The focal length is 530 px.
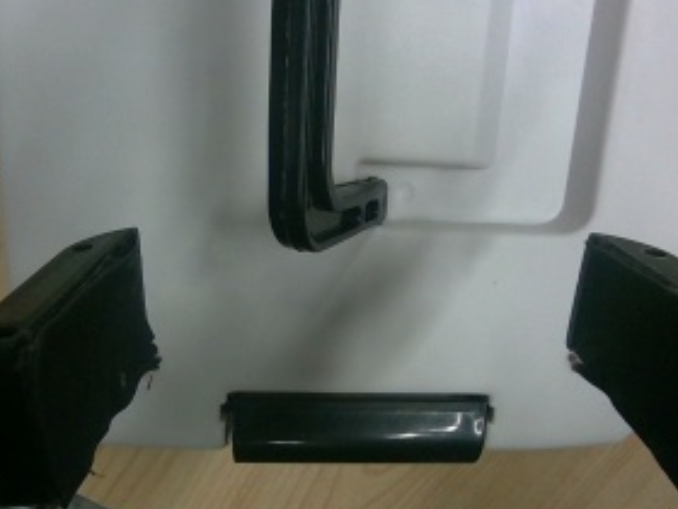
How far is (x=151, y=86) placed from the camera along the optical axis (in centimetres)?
11.6

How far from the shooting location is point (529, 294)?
0.451 ft

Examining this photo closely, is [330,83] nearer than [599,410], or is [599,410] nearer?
[330,83]

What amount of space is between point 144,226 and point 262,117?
3.9 cm

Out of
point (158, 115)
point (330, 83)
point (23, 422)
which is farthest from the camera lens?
point (158, 115)

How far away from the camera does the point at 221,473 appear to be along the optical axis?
165 mm

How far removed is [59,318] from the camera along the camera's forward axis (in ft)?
0.219

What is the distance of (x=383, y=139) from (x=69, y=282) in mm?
78

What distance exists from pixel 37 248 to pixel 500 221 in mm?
114

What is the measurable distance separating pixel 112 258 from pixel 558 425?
123mm

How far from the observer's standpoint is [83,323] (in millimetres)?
72

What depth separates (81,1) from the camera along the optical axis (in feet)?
0.362

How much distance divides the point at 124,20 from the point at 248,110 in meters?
0.033

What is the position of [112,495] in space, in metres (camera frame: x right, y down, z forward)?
(-0.072, 0.076, 0.163)

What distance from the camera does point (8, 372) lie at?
60 millimetres

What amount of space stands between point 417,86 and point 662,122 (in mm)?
60

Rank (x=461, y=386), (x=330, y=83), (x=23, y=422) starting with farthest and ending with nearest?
(x=461, y=386) → (x=330, y=83) → (x=23, y=422)

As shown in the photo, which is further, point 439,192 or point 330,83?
point 439,192

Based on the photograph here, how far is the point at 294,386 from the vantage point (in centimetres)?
13.8

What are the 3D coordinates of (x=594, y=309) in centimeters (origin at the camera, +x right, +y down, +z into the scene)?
(4.4, 0.9, 9.4)

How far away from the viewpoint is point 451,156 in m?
0.129

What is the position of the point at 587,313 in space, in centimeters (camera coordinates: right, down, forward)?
(4.4, 1.0, 9.6)

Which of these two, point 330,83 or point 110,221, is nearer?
point 330,83
